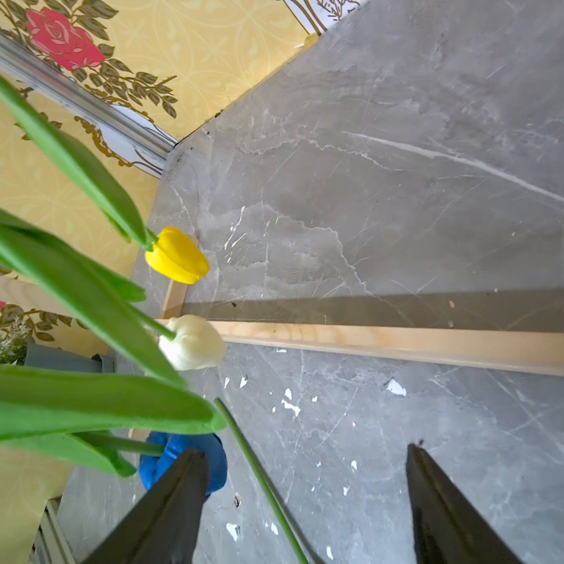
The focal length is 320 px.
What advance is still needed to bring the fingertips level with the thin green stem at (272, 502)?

about 3.7 in

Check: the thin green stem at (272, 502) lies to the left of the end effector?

yes

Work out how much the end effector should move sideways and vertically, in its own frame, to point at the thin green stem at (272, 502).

0.8 in to the left; 6.9 in down

